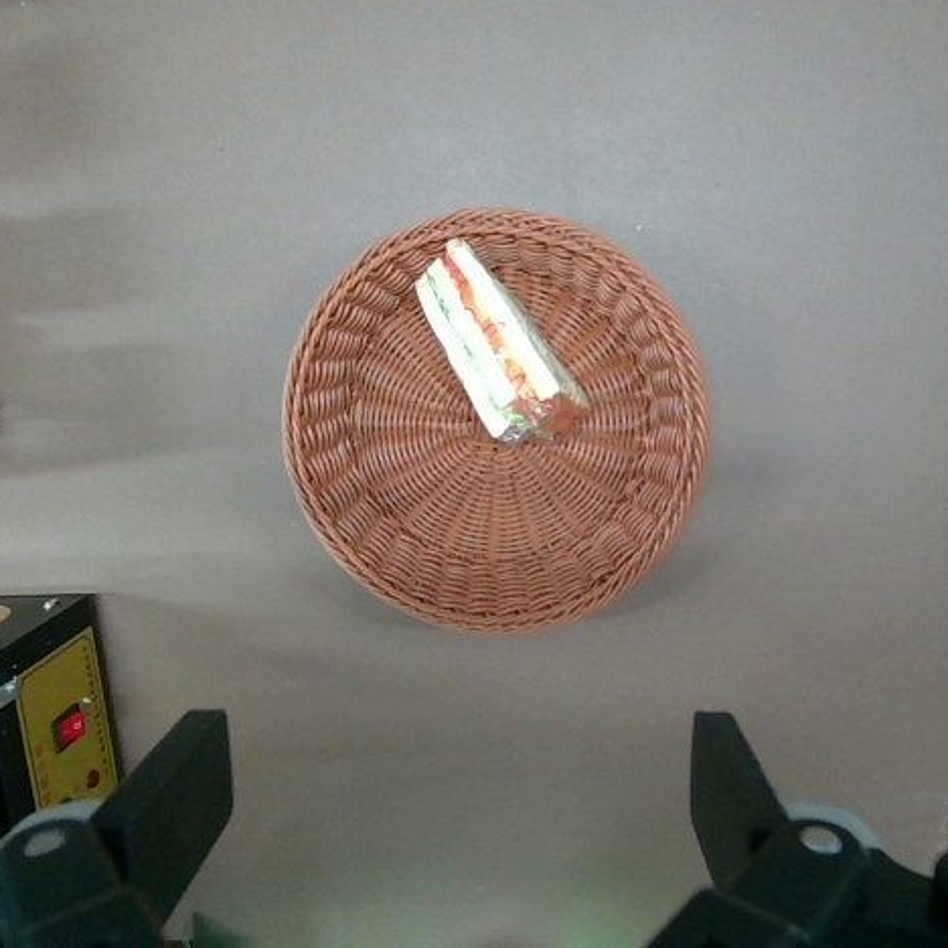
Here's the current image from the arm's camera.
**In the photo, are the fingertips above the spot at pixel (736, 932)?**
yes

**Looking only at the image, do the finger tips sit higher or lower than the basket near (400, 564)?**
lower

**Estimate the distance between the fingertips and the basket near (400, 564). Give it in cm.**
42.5 cm

